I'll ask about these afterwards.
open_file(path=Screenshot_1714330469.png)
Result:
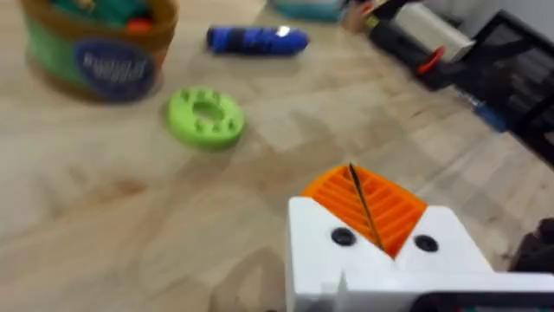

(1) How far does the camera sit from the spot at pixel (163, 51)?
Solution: Approx. 332 millimeters
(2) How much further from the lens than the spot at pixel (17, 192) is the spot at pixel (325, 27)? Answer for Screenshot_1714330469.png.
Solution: Approx. 558 millimeters
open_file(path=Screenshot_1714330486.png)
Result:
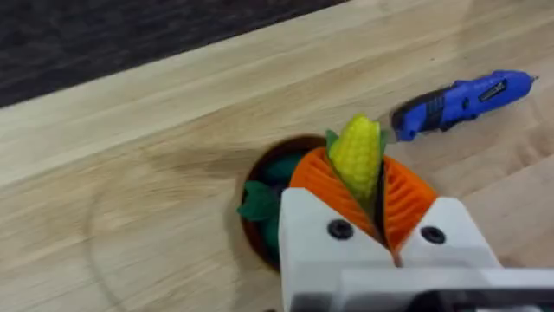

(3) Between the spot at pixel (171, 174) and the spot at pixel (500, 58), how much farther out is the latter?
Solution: Approx. 119 millimeters
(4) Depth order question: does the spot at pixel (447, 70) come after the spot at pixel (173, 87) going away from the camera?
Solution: Yes
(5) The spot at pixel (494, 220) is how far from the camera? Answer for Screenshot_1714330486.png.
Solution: Approx. 432 millimeters
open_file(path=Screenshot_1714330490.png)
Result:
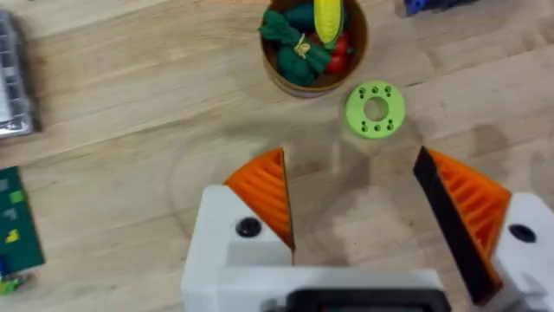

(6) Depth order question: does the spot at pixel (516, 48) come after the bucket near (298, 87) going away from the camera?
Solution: Yes
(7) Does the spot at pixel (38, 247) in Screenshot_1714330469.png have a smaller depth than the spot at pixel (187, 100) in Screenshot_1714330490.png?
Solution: Yes
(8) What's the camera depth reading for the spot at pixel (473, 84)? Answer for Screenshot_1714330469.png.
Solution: Approx. 1614 millimeters
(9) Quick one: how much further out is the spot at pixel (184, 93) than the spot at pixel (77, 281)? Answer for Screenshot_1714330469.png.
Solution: Approx. 152 millimeters
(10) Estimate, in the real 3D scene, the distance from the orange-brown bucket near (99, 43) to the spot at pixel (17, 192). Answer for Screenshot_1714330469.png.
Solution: Approx. 139 millimeters
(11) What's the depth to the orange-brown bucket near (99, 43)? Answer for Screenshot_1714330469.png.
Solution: Approx. 274 millimeters
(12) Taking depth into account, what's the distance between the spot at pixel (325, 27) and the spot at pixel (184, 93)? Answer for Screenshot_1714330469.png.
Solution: Approx. 554 millimeters
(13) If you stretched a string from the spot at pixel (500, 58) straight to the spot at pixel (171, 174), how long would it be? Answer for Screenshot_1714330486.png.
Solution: Approx. 521 millimeters
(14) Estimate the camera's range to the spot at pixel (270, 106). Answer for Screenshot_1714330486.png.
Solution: Approx. 413 millimeters
